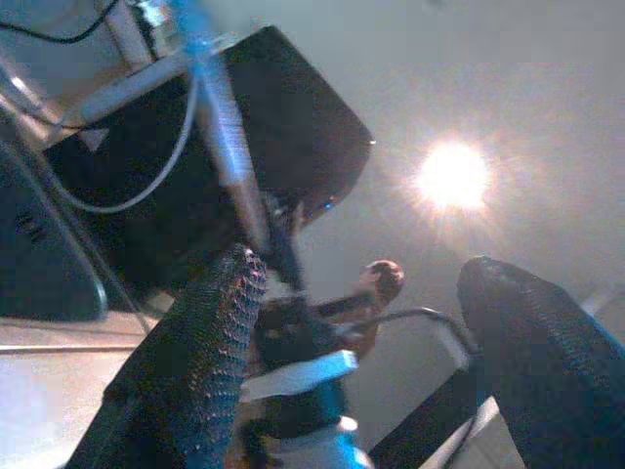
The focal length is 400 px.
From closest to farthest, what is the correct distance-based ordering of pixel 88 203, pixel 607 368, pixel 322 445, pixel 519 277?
pixel 607 368, pixel 519 277, pixel 322 445, pixel 88 203

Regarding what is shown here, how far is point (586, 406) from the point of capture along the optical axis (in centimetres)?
6.1

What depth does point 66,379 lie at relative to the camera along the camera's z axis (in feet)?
0.829

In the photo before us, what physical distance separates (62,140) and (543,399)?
0.662 meters

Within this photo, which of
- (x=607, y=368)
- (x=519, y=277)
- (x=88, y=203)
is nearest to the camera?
(x=607, y=368)

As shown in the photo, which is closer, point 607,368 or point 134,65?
point 607,368

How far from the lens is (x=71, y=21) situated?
0.551 m

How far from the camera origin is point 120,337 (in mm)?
383

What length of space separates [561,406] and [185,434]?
6.3 cm

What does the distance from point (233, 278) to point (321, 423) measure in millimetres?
160

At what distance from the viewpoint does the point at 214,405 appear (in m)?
0.074

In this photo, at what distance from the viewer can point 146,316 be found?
0.523 m

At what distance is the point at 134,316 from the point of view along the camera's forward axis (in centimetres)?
46.9

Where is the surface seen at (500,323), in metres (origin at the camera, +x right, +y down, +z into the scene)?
(0.040, 0.018, 0.085)

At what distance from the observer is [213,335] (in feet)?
0.233

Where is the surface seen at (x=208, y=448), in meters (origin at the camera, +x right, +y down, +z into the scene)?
(-0.020, 0.038, 0.072)

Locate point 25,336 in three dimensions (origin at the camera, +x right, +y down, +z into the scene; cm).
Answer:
(-17.4, 5.8, 23.6)

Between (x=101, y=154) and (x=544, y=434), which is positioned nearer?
(x=544, y=434)

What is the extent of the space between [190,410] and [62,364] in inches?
9.70

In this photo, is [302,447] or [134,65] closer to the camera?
[302,447]

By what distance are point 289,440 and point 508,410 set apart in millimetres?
162

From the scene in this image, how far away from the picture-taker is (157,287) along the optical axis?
1.801 feet
